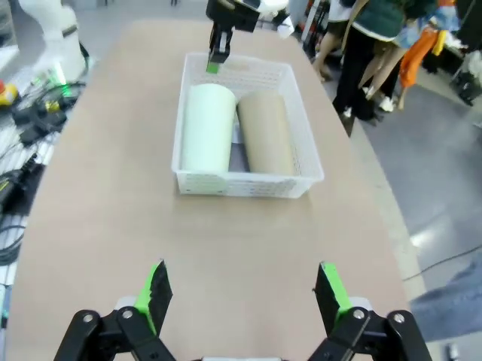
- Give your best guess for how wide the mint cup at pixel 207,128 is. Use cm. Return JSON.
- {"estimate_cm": 7.3}
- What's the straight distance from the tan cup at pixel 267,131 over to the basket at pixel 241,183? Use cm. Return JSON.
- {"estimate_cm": 9.1}
